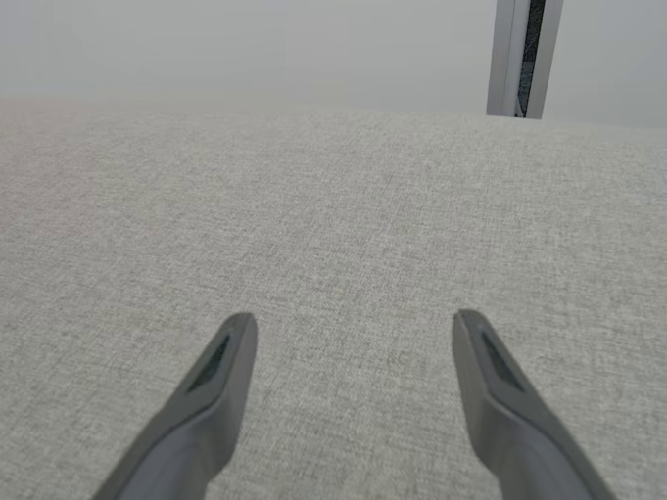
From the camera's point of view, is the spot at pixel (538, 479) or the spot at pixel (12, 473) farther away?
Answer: The spot at pixel (12, 473) is more distant.
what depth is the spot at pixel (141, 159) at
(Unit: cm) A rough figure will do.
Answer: Around 27 cm.
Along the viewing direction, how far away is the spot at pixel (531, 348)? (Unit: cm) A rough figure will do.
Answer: Around 14 cm.
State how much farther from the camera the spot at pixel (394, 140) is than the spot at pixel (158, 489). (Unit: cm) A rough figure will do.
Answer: Estimated 21 cm.
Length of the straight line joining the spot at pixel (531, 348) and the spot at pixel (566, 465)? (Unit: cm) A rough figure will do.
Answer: Around 8 cm.
